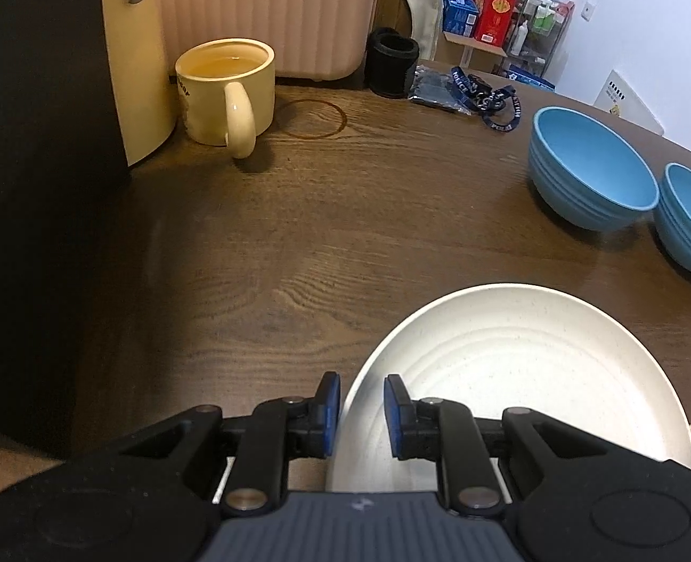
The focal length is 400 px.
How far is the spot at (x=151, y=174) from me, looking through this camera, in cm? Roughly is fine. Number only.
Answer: 33
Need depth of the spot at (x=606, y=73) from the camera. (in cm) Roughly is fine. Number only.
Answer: 122
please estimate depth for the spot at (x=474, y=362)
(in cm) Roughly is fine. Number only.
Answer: 18
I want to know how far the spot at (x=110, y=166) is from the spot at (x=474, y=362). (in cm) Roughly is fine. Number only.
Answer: 30
